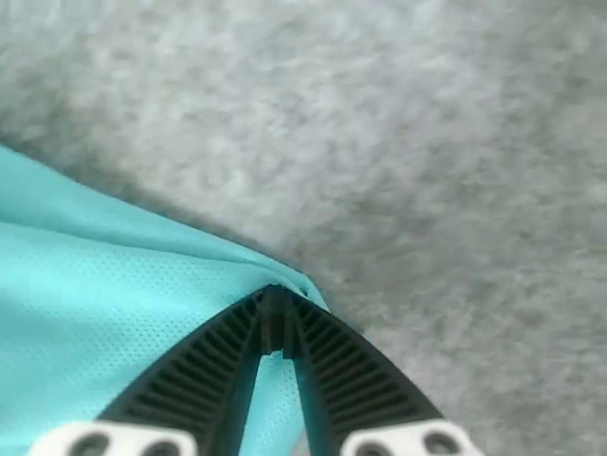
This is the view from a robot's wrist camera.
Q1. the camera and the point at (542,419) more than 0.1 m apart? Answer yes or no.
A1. yes

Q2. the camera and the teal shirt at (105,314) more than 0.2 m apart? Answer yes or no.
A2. no

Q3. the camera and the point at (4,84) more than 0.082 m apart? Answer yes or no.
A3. yes

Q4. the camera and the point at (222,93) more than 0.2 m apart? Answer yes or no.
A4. no

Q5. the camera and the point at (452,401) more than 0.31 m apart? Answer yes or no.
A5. no

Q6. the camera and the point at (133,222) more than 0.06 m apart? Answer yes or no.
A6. yes

